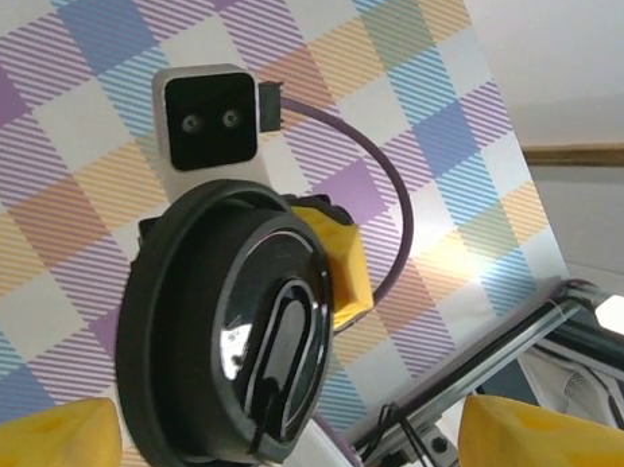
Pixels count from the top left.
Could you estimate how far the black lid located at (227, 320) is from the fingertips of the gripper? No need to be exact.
4 cm.

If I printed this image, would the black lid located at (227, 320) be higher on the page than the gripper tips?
Yes.

